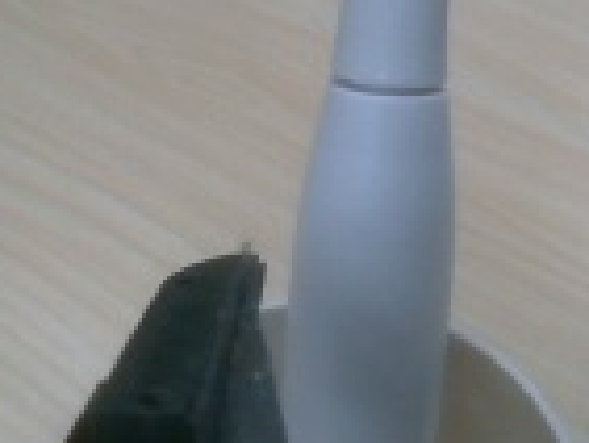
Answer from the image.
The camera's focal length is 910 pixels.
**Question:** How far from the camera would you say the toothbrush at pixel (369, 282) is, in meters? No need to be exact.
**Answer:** It's roughly 0.12 m from the lens.

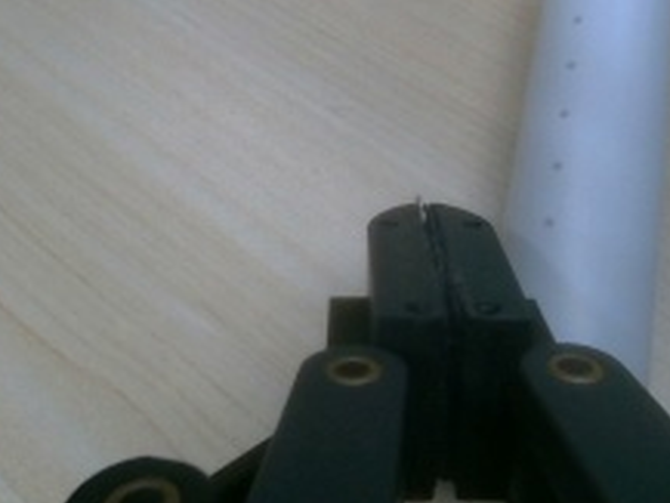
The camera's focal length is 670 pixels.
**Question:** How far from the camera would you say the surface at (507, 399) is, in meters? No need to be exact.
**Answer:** It's roughly 0.08 m from the lens.

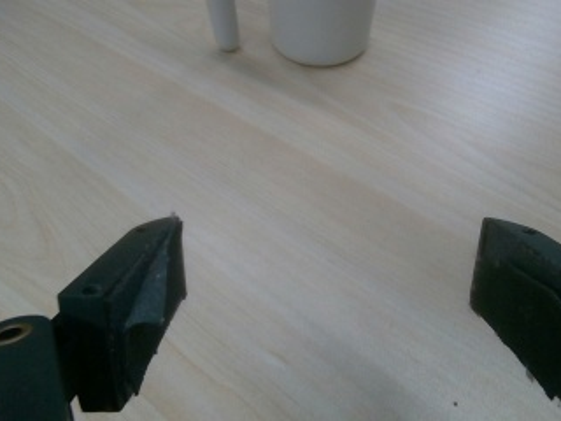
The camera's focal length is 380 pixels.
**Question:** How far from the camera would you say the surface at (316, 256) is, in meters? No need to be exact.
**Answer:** It's roughly 0.18 m from the lens.

